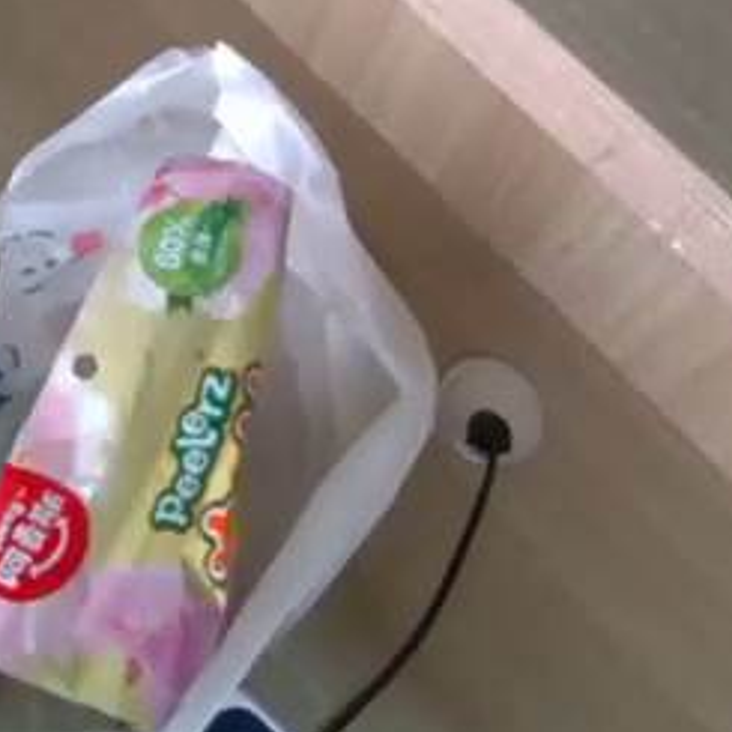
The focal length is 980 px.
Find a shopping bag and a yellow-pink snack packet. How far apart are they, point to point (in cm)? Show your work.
Shopping bag: pixel (91, 195), depth ~ 40.5 cm
Yellow-pink snack packet: pixel (135, 464), depth ~ 28.9 cm
Difference across the image ~ 9.7 cm
Depth difference = 40.5 - 28.9 = 11.6 cm
Total distance = sqrt(difference across the image**2 + depth difference**2) = sqrt(9.7**2 + 11.6**2) = 15.1 cm
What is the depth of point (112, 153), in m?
0.405
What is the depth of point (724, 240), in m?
0.242
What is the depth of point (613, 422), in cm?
50.3
